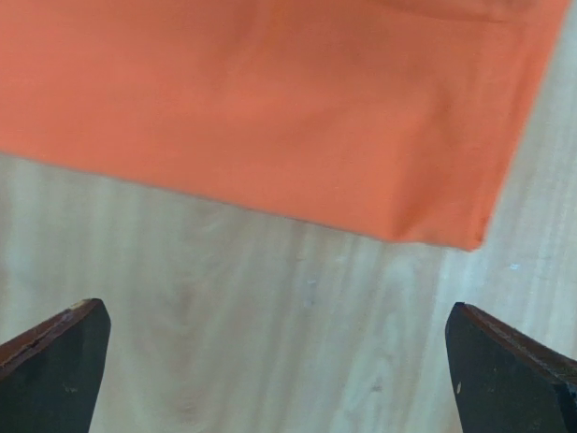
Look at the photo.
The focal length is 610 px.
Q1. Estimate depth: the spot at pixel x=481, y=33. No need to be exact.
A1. Roughly 235 mm

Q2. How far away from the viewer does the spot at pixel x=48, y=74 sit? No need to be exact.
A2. Roughly 259 mm

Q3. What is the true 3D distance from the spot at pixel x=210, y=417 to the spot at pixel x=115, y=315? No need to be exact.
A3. Roughly 65 mm

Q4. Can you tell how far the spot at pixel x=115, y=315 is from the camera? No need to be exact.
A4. Roughly 275 mm

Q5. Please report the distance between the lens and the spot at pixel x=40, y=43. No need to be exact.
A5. Roughly 257 mm

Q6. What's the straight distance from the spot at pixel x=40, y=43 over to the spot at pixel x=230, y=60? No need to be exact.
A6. Roughly 82 mm

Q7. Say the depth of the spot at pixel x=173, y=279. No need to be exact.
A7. Roughly 268 mm

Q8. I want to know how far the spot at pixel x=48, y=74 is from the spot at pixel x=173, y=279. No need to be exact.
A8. Roughly 102 mm

